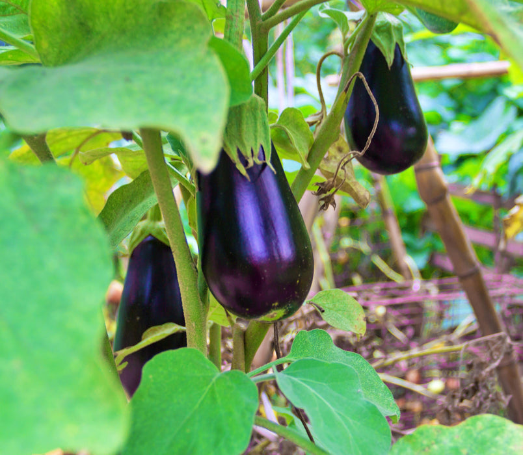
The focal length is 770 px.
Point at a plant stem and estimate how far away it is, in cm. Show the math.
Location: (177, 241)
Edge pixels: (147, 128), (204, 354)
Size in pixels = sqrt((204 - 147)^2 + (354 - 128)^2) = 233 px
Physical size: about 18.5 cm
Depth = focal length * physical size / size in pixels = 770 * 18.5 / 233 = 61.1 cm
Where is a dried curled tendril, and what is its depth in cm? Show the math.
Location: (330, 183)
Edge pixels: (325, 209), (364, 77)
Size in pixels = sqrt((364 - 325)^2 + (209 - 77)^2) = 138 px
Physical size: about 13.8 cm
Depth = focal length * physical size / size in pixels = 770 * 13.8 / 138 = 77.0 cm
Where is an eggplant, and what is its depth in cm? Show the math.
Location: (252, 240)
Edge pixels: (222, 150), (273, 320)
Size in pixels = sqrt((273 - 222)^2 + (320 - 150)^2) = 177 px
Physical size: about 14.3 cm
Depth = focal length * physical size / size in pixels = 770 * 14.3 / 177 = 62.2 cm
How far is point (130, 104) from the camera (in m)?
0.437
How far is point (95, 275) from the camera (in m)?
0.414
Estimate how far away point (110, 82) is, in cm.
45.3
